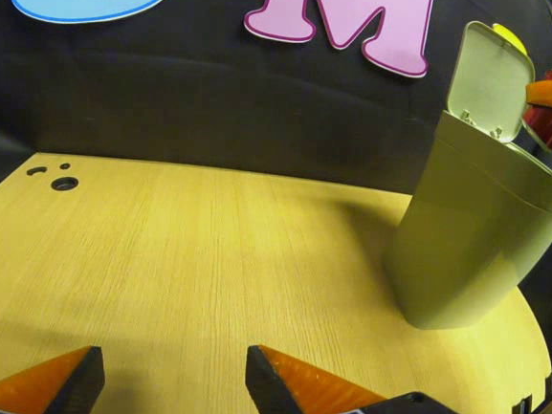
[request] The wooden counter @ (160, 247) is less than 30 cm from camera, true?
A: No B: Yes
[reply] A
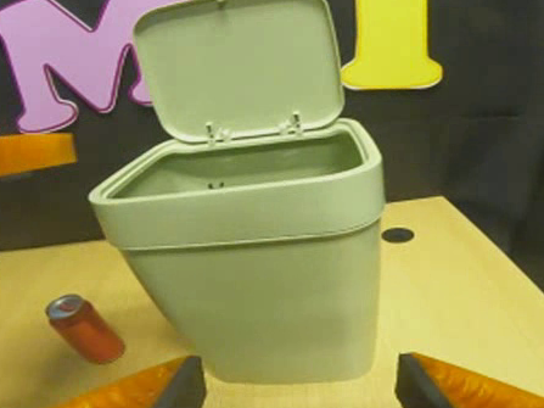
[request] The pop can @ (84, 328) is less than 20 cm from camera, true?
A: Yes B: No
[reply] B
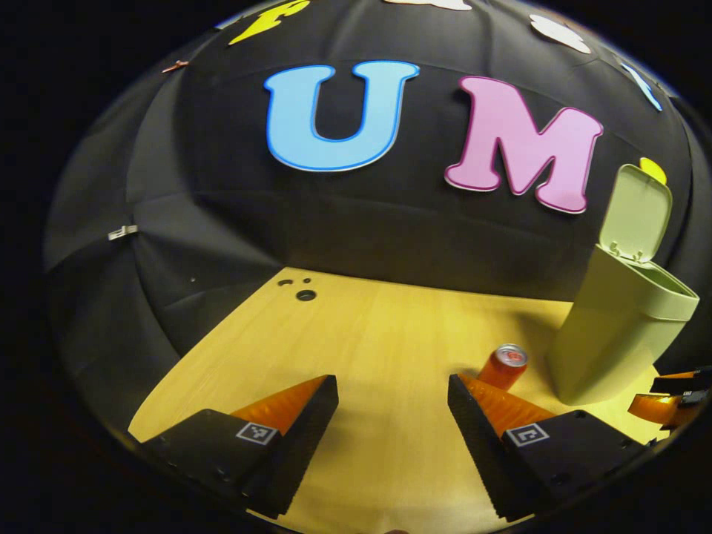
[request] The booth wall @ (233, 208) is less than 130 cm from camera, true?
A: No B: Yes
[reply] B
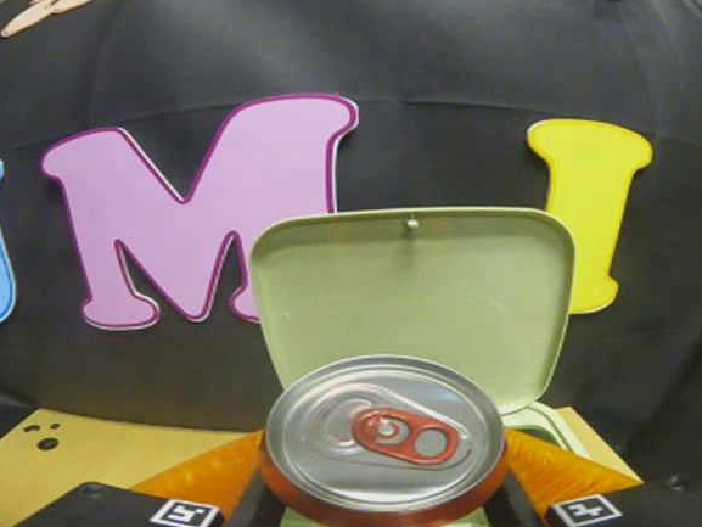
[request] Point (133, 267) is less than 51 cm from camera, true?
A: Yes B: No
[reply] A
